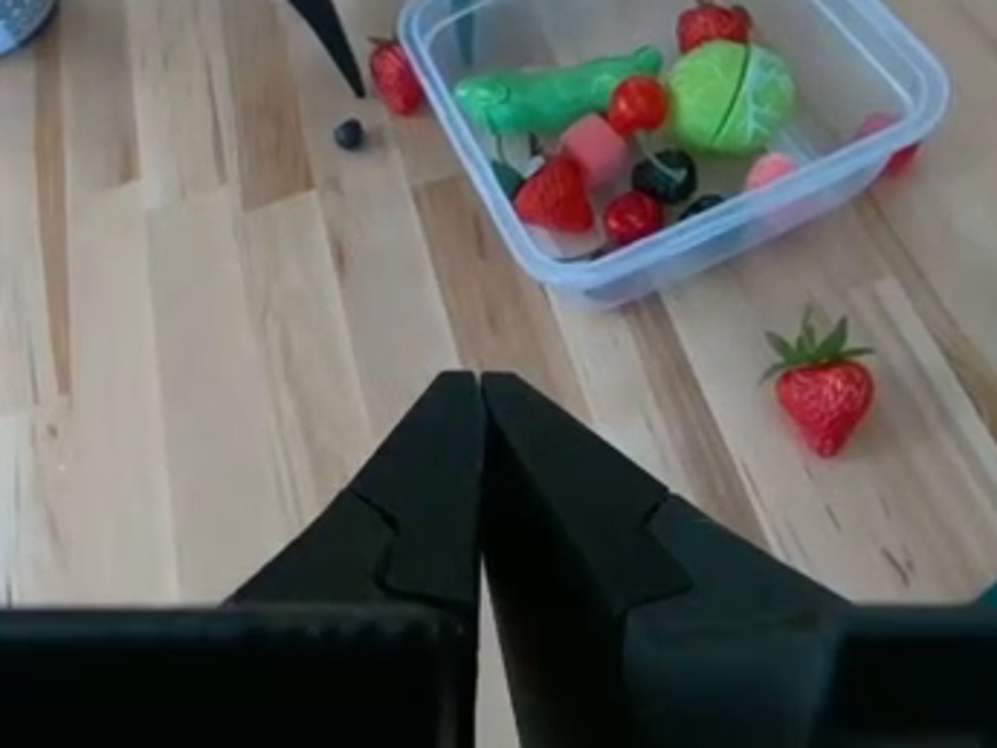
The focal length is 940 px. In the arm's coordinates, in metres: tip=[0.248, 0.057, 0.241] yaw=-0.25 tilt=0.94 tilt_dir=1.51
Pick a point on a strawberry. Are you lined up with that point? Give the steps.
Strawberry: pixel (552, 195)
Spot straight below the gripper: (629, 704)
Gap right in the image ≈ -0.007 m
Gap up in the image ≈ 0.197 m
Image right, in the arm's axes = (cos(yaw), sin(yaw)) = (cos(-0.25), sin(-0.25)) = (0.969, -0.247)
Image up, in the arm's axes = (-sin(yaw), cos(yaw)) = (0.247, 0.969)
Move = gap right × image right + gap up × image up = -0.007 × (0.969, -0.247) + 0.197 × (0.247, 0.969) = (0.042, 0.193) m
New position = tip + move = (0.248, 0.057) + (0.042, 0.193) = (0.290, 0.250) m
Length of the move = √(0.042² + 0.193²) = 0.198 m
Lined up (within 0.02 m)? 0.198 ≥ 0.02, so no
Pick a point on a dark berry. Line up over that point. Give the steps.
Dark berry: pixel (668, 172)
Spot straight below the gripper: (629, 704)
Gap right in the image ≈ 0.043 m
Gap up in the image ≈ 0.200 m
Image right, in the arm's axes = (cos(yaw), sin(yaw)) = (cos(-0.25), sin(-0.25)) = (0.969, -0.247)
Image up, in the arm's axes = (-sin(yaw), cos(yaw)) = (0.247, 0.969)
Move = gap right × image right + gap up × image up = 0.043 × (0.969, -0.247) + 0.200 × (0.247, 0.969) = (0.091, 0.183) m
New position = tip + move = (0.248, 0.057) + (0.091, 0.183) = (0.339, 0.240) m
Length of the move = √(0.091² + 0.183²) = 0.204 m
Lined up before moving (within 0.02 m)? 0.204 ≥ 0.02, so no
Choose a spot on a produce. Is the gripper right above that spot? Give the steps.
Produce: pixel (511, 102)
Spot straight below the gripper: (629, 704)
Gap right in the image ≈ -0.020 m
Gap up in the image ≈ 0.250 m
Image right, in the arm's axes = (cos(yaw), sin(yaw)) = (cos(-0.25), sin(-0.25)) = (0.969, -0.247)
Image up, in the arm's axes = (-sin(yaw), cos(yaw)) = (0.247, 0.969)
Move = gap right × image right + gap up × image up = -0.020 × (0.969, -0.247) + 0.250 × (0.247, 0.969) = (0.042, 0.247) m
New position = tip + move = (0.248, 0.057) + (0.042, 0.247) = (0.290, 0.304) m
Length of the move = √(0.042² + 0.247²) = 0.251 m
Lined up (within 0.02 m)? 0.251 ≥ 0.02, so no
